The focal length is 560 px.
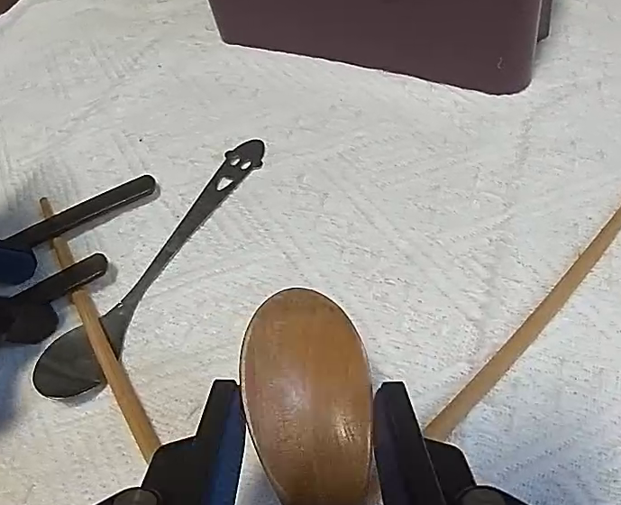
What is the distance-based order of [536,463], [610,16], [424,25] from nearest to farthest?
[536,463], [424,25], [610,16]

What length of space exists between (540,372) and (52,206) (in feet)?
0.704

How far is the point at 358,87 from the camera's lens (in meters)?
0.254

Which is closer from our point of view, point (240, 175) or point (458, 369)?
point (458, 369)

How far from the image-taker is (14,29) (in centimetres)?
38.0

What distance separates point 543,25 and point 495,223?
0.447ft

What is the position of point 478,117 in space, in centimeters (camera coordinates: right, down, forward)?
(7.3, -5.8, 22.9)

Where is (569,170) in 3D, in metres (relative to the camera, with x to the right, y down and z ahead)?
(0.103, -0.032, 0.202)

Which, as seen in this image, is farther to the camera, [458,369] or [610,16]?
[610,16]

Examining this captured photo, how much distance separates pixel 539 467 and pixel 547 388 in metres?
0.025

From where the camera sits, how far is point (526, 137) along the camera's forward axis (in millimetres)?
217

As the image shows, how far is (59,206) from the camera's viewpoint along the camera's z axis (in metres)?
0.237

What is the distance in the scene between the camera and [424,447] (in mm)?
94

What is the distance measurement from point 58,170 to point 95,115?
41 millimetres

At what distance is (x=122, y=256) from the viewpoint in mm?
211

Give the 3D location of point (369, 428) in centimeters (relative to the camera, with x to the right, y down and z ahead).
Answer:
(1.3, 3.9, 11.9)

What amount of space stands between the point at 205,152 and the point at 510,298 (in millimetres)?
144

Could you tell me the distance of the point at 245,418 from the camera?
126mm

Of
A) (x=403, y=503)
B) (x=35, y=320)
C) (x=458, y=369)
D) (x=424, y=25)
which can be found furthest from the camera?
(x=424, y=25)

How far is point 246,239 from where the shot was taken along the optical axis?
0.206m

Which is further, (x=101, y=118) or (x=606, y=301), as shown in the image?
(x=101, y=118)

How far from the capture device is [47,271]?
0.699 ft
